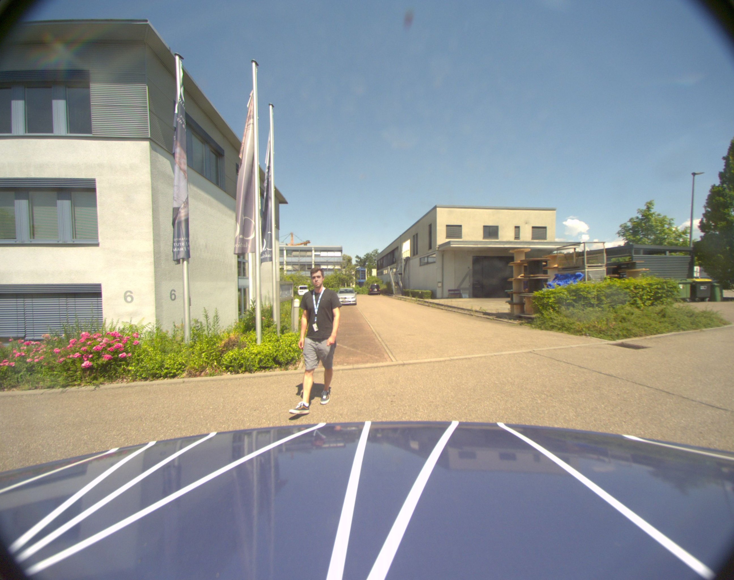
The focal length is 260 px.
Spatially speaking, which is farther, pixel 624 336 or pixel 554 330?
pixel 554 330

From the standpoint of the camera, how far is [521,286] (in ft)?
35.3

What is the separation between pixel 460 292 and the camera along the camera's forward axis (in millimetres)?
25503

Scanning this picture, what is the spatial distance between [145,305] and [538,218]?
3096 cm

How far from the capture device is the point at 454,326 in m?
10.3

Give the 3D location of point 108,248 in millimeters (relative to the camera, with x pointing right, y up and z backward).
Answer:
(-8006, 1368, -7923)

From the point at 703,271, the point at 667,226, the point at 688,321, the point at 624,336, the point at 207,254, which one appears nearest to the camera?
the point at 624,336

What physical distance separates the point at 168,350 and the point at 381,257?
59.2m

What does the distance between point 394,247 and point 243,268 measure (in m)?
34.3

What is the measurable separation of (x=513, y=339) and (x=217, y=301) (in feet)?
38.9

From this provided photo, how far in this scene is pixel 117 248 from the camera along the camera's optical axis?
26.0ft

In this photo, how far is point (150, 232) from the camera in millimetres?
7987

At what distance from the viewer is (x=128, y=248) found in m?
7.94

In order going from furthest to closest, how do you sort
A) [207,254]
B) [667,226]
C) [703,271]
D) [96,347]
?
1. [667,226]
2. [703,271]
3. [207,254]
4. [96,347]

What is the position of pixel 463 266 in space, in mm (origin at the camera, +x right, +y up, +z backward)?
(9443, 2629, -25441)

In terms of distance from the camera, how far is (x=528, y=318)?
32.3 ft

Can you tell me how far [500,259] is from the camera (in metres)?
26.1

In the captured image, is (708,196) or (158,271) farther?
(708,196)

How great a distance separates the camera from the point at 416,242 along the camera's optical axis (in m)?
32.5

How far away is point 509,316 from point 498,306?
5410mm

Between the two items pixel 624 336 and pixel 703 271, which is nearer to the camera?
pixel 624 336

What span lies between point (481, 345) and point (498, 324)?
443 centimetres

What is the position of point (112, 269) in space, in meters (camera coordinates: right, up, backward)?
(-7.89, 0.73, -7.94)
